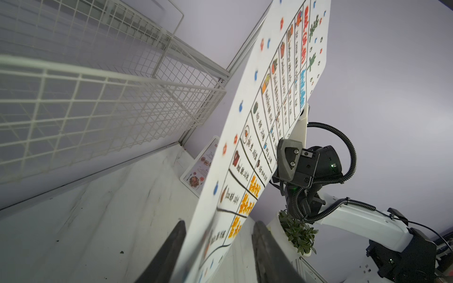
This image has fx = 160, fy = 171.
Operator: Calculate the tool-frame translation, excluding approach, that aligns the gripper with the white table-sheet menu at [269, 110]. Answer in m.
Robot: 0.040m right, 0.047m up
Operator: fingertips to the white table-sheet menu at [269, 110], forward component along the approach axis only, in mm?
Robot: 69mm
